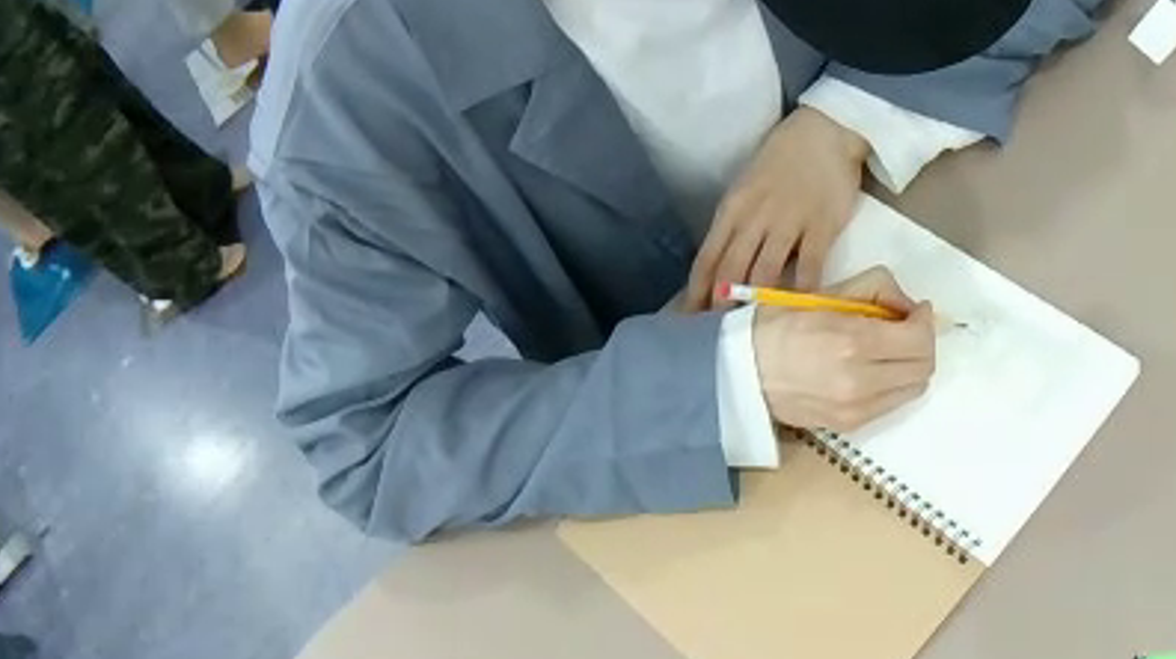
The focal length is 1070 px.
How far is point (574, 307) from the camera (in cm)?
64.7
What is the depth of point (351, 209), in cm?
52.3
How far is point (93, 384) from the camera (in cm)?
199.5
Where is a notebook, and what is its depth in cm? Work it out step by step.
Pixel: (800, 595)
Endpoints: (684, 654), (1011, 286)
Size in pixels = sqrt((1011 - 684)^2 + (654 - 286)^2) = 492 px
Real size: about 27.7 cm
Distance = focal length * real size / size in pixels = 1070 * 27.7 / 492 = 60.2 cm
